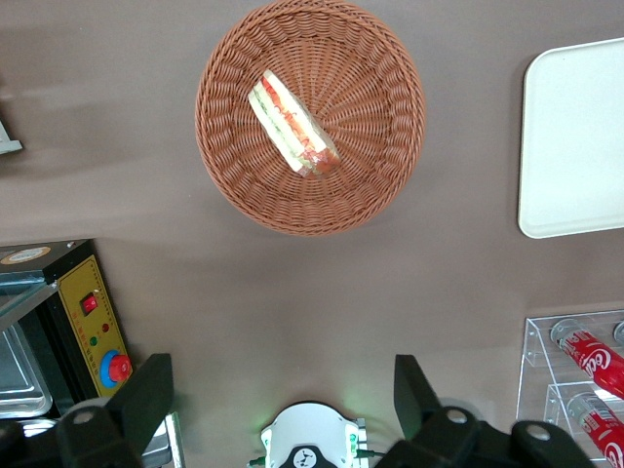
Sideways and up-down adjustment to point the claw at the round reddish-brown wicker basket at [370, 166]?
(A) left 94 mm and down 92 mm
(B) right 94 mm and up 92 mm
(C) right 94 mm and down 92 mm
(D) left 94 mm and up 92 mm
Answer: B
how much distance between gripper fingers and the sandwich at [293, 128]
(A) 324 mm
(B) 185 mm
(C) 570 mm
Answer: A
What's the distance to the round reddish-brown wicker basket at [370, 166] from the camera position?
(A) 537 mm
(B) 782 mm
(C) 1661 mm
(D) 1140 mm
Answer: A
